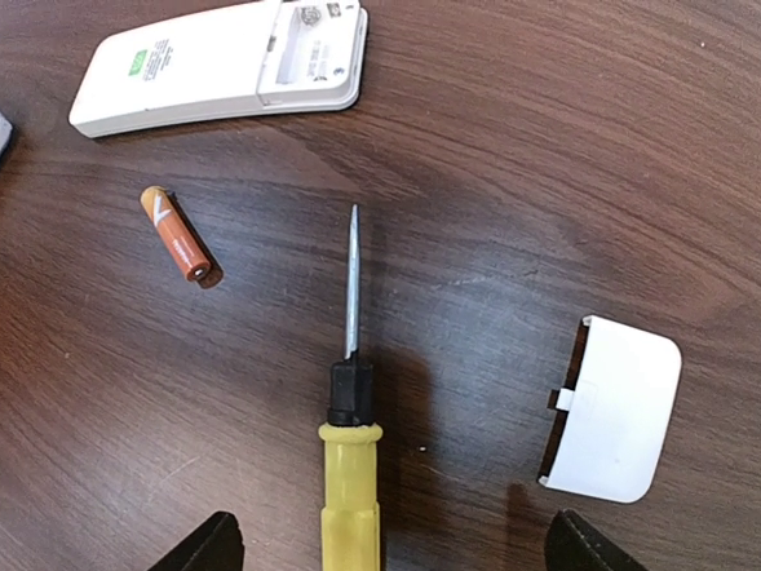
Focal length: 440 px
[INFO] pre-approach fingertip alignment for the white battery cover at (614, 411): right: 6.8 cm, up: 1.0 cm
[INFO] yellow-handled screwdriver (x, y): (350, 492)
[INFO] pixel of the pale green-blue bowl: not found
